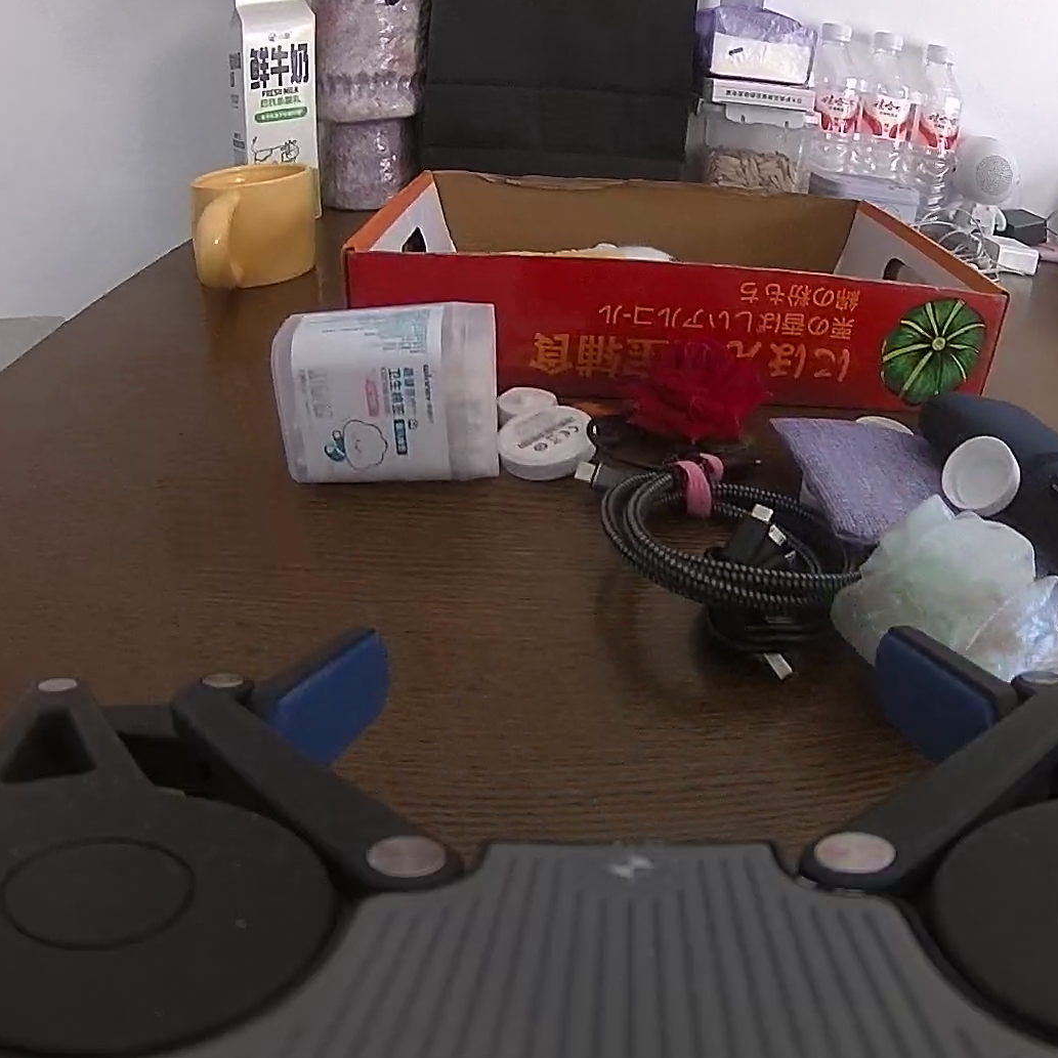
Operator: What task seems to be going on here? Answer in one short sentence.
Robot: An open gripper seems about to pick up or tidy the items on the table.
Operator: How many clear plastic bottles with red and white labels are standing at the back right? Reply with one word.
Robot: Three
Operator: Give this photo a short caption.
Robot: Gripper facing a cluttered wooden table
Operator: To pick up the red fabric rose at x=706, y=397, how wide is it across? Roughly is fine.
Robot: 5 cm.
